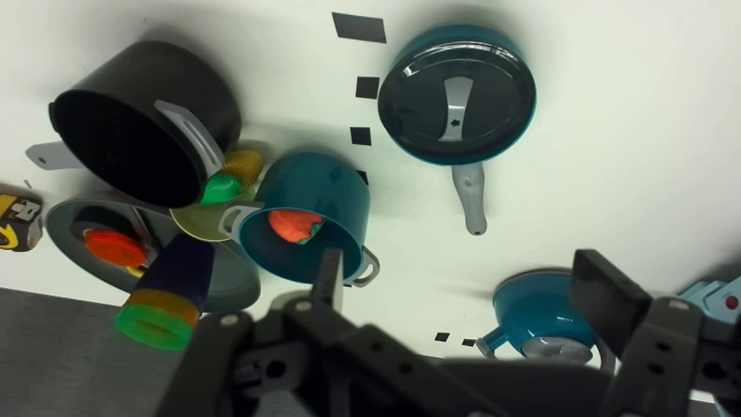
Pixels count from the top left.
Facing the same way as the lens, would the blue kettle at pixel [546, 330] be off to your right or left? Right.
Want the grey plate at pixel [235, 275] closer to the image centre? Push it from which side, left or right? Left.
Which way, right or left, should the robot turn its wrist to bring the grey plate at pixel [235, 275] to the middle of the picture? Left.
